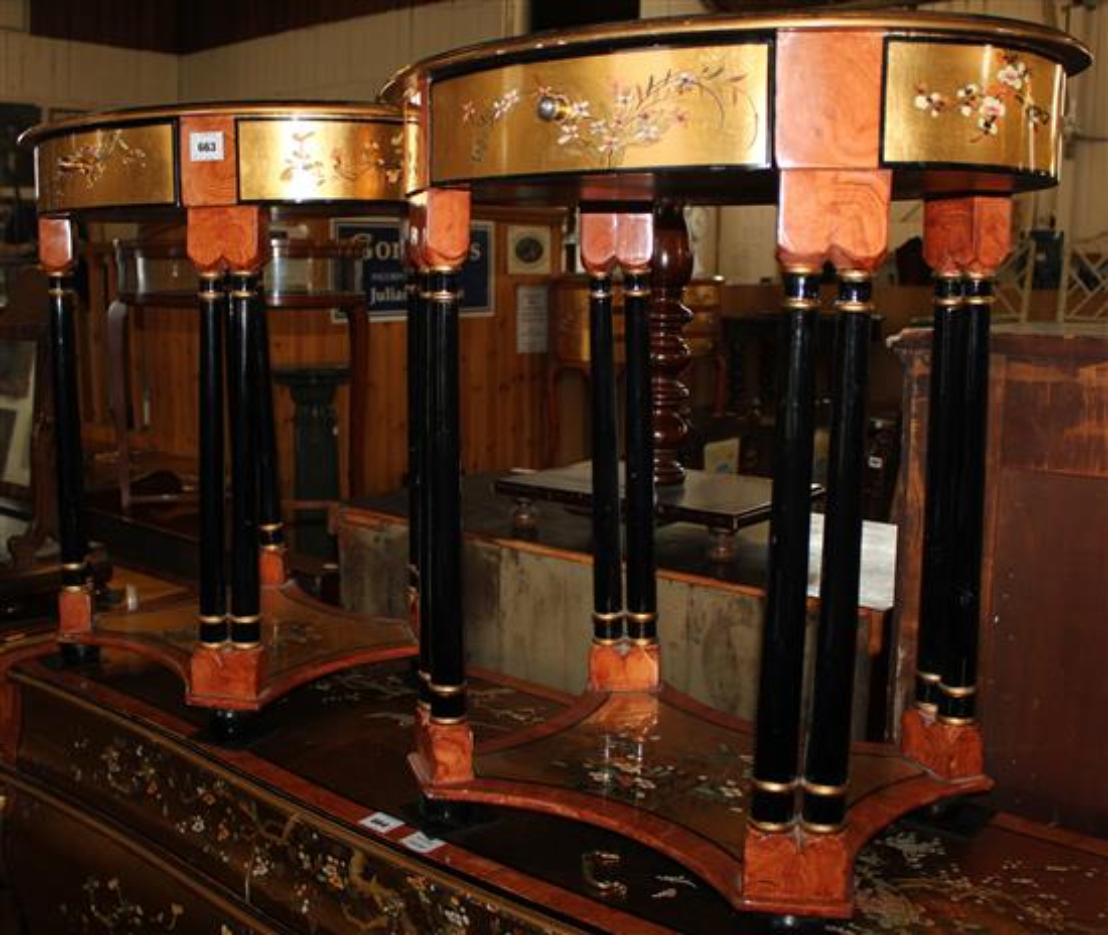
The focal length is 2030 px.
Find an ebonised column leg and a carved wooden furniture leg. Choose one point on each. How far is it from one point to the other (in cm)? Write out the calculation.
Ebonised column leg: at (786, 563), depth ≈ 161.7 cm
Carved wooden furniture leg: at (442, 496), depth ≈ 182.5 cm
Difference in the image plane ≈ 29.1 cm
Depth difference = 182.5 - 161.7 = 20.8 cm
Total distance = sqrt(difference in the image plane^2 + depth difference^2) = sqrt(29.1^2 + 20.8^2) = 35.8 cm
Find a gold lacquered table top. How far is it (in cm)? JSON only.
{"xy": [750, 29], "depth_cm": 155.4}
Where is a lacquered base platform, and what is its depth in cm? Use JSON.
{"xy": [694, 796], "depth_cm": 188.9}
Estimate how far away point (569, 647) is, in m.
2.491
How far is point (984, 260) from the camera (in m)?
1.838
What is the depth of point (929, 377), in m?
1.910
